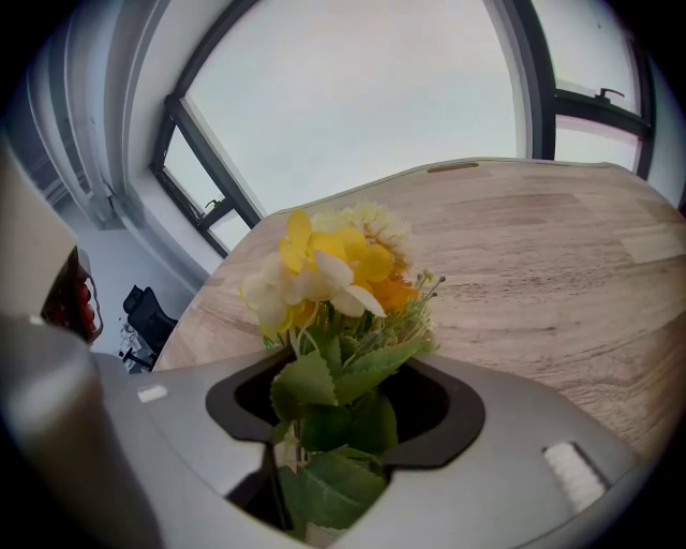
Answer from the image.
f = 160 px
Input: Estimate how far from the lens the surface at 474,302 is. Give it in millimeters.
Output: About 113 millimeters from the camera.
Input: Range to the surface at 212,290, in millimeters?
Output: Close to 360 millimeters.
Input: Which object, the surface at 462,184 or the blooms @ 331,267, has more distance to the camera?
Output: Probably the surface at 462,184.
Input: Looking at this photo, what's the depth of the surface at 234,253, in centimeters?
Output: Somewhere near 47.9 centimeters.
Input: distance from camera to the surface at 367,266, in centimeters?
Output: About 9.3 centimeters.
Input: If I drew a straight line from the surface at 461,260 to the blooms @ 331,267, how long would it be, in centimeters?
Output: I get 14.0 centimeters.
